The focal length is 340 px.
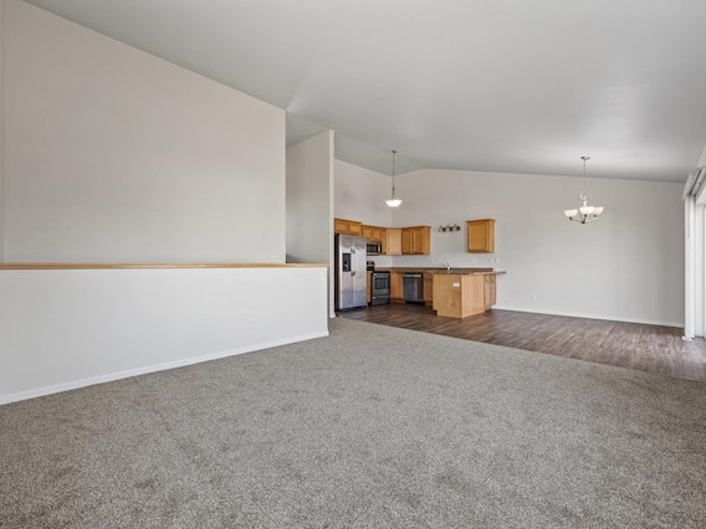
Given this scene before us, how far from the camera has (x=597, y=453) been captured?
186 cm

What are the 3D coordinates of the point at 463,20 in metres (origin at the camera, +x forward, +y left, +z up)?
(2.55, -0.82, 1.82)

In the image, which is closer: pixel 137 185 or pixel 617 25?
pixel 617 25

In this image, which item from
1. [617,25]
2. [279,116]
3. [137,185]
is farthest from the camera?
[279,116]

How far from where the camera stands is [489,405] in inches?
98.2

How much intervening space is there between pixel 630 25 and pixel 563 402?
2574 millimetres

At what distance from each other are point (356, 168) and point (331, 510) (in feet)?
26.4

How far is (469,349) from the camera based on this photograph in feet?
13.3

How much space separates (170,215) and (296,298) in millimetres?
1855

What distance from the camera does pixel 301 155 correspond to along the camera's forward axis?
6887 mm

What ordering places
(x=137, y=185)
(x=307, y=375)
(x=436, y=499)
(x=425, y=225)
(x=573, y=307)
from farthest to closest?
(x=425, y=225) > (x=573, y=307) > (x=137, y=185) > (x=307, y=375) > (x=436, y=499)

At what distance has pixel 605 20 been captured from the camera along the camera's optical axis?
2.17 m

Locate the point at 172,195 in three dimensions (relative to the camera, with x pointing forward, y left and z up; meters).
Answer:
(4.19, 2.24, 0.85)

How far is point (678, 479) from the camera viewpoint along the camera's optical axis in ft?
5.39

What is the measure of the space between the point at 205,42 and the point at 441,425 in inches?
169

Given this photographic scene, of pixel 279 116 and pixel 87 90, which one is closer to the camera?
pixel 87 90

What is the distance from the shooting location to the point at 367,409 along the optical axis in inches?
95.3

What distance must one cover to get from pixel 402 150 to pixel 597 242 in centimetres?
410

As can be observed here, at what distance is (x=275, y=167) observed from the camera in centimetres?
523

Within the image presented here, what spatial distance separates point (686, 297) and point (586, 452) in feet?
14.7

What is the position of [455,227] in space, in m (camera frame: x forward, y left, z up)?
(8.34, -2.50, 0.90)

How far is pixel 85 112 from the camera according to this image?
358 cm
